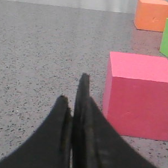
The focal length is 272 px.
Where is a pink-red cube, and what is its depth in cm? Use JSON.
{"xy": [140, 94], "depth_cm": 24.0}
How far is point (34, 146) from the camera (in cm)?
7.3
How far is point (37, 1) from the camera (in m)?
0.756
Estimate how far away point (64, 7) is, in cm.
74.7
